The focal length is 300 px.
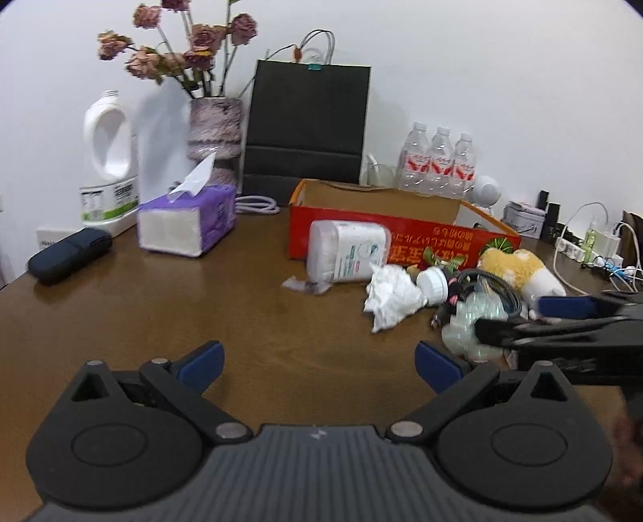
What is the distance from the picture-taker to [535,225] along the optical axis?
0.674 m

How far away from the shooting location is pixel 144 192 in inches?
30.10

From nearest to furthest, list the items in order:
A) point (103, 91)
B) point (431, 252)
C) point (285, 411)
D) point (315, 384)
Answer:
point (285, 411), point (315, 384), point (431, 252), point (103, 91)

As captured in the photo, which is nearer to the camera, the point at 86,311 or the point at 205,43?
the point at 86,311

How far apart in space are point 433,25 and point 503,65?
8.79 inches

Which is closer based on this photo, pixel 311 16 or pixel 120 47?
pixel 120 47

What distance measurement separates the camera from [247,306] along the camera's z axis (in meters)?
0.280

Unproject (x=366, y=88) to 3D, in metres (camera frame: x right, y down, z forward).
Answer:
(0.096, -0.381, 0.545)

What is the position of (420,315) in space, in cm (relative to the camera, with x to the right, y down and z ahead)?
(10.2, 4.7, 29.3)

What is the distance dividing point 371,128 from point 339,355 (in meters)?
0.621

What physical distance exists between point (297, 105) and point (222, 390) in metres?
0.575

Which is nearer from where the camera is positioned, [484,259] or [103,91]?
[484,259]

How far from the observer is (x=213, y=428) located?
0.192ft

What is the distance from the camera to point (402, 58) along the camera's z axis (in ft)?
1.945

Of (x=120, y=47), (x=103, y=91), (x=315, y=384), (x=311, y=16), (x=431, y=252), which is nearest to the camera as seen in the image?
(x=315, y=384)

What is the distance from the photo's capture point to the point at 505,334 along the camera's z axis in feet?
0.511

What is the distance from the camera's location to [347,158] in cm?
60.7

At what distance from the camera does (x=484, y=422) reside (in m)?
0.056

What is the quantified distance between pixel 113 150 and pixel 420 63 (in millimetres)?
708

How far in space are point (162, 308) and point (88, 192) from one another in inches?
10.91

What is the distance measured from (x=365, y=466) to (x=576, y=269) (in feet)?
2.396

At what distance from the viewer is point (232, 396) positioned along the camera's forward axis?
181 millimetres

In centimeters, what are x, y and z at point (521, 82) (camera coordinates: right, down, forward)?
(56.3, -52.5, 57.6)
